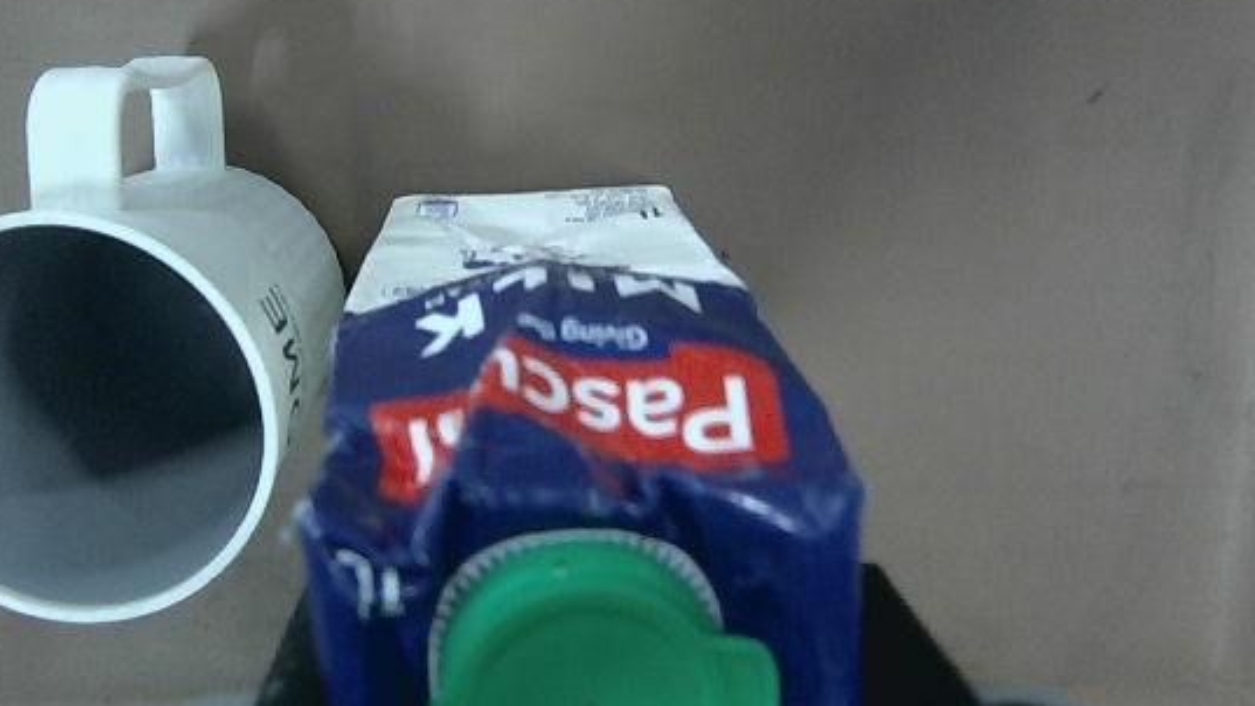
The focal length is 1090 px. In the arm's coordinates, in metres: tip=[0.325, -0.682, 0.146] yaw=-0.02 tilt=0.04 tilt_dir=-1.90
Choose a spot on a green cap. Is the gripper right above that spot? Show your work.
Green cap: pixel (587, 669)
Where the gripper would land: (565, 363)
Error right in the picture ~ -0.002 m
Error up in the picture ~ 0.019 m, after correcting for the viewing angle (in raw pixels, the point is below the landing spot)
Picture right, in the arm's axes = (cos(yaw), sin(yaw)) = (cos(-0.02), sin(-0.02)) = (1.000, -0.020)
Picture up, in the arm's axes = (-sin(yaw), cos(yaw)) = (0.020, 1.000)
Move = error right * picture right + error up * picture up = -0.002 * (1.000, -0.020) + 0.019 * (0.020, 1.000) = (-0.002, 0.019) m
Goal = tip + move = (0.325, -0.682) + (-0.002, 0.019) = (0.323, -0.663) m
Distance to move = sqrt((-0.002)**2 + 0.019**2) = 0.019 m
Lined up (within 0.02 m)? 0.019 < 0.02, so yes
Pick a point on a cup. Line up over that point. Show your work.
Cup: pixel (94, 368)
Where the gripper would land: (565, 363)
Error right in the picture ~ -0.127 m
Error up in the picture ~ 0.004 m
Picture right, in the arm's axes = (cos(yaw), sin(yaw)) = (cos(-0.02), sin(-0.02)) = (1.000, -0.020)
Picture up, in the arm's axes = (-sin(yaw), cos(yaw)) = (0.020, 1.000)
Move = error right * picture right + error up * picture up = -0.127 * (1.000, -0.020) + 0.004 * (0.020, 1.000) = (-0.127, 0.007) m
Goal = tip + move = (0.325, -0.682) + (-0.127, 0.007) = (0.198, -0.675) m
Distance to move = sqrt((-0.127)**2 + 0.007**2) = 0.127 m
Lined up before the move (within 0.02 m)? 0.127 >= 0.02, so no
